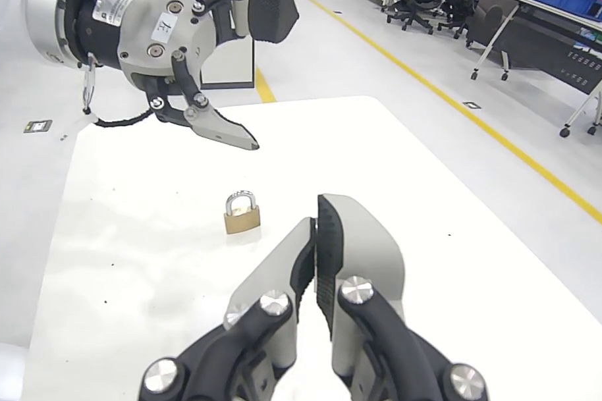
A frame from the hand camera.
Q: I want to know how far the lock @ 242,211 is from the camera. Spell it out.
A: Thirty-nine centimetres.
Q: How much jaw opening does the lock @ 242,211 require? Spell it out.
A: Four centimetres.
